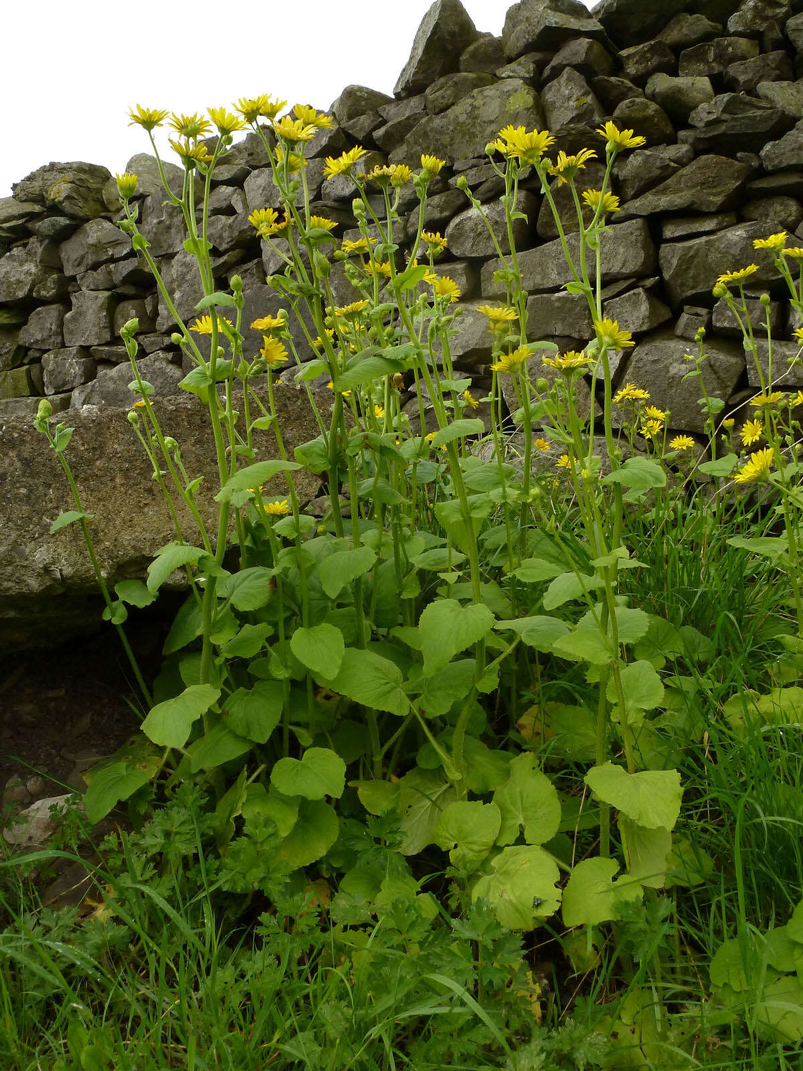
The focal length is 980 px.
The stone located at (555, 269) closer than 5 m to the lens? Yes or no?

yes

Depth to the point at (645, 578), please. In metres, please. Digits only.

1.31

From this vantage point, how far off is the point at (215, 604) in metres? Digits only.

1.11

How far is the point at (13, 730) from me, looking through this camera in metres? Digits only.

1.26

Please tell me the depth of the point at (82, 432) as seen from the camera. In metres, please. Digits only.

1.26

